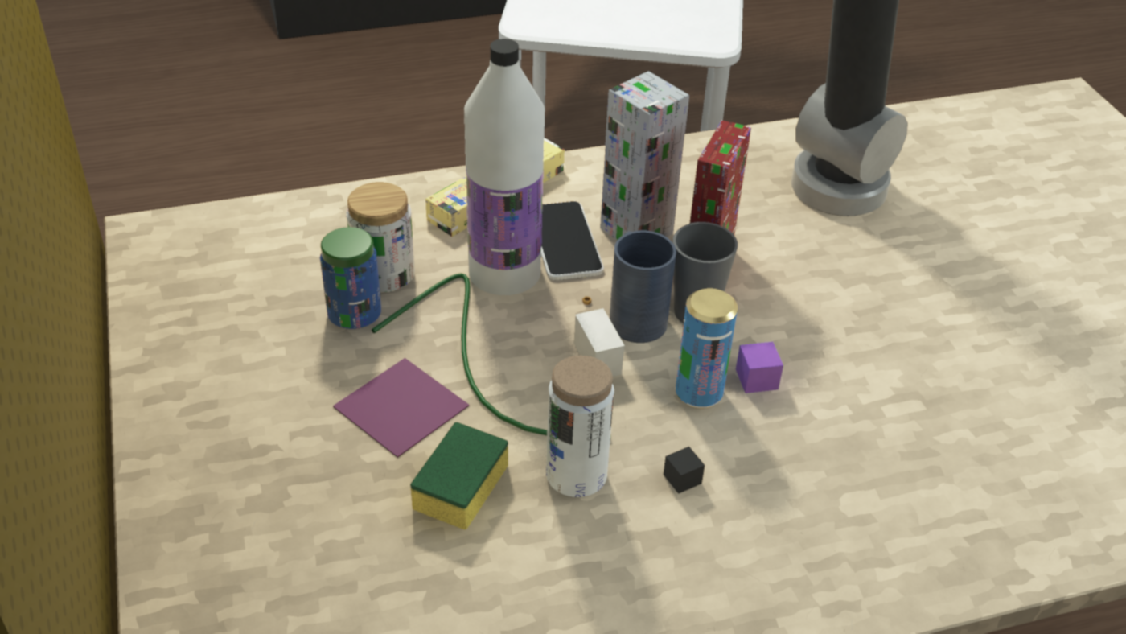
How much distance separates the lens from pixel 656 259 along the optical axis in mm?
1426

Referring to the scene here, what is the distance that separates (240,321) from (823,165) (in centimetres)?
76.1

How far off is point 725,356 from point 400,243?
0.401m

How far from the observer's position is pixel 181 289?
4.844 ft

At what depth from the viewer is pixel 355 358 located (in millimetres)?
1399

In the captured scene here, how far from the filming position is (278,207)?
1598 mm

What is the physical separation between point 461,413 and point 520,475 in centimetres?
10.8

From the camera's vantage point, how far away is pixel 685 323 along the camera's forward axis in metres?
1.296

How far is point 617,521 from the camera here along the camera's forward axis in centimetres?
123.9

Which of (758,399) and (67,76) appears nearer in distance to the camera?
(758,399)

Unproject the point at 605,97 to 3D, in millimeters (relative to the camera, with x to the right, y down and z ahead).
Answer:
(100, -517, 2935)

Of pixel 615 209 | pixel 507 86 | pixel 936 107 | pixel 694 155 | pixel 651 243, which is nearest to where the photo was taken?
pixel 507 86

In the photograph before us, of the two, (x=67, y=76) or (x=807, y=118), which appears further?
(x=67, y=76)

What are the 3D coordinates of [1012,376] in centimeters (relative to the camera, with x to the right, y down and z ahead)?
(50.9, 6.8, 141.0)

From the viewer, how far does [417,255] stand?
5.040 feet

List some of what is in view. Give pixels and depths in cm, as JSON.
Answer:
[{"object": "sponge", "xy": [459, 475], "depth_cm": 122.6}, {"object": "block", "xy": [599, 339], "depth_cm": 136.9}]

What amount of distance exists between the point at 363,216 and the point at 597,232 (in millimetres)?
321

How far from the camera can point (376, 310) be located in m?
1.431
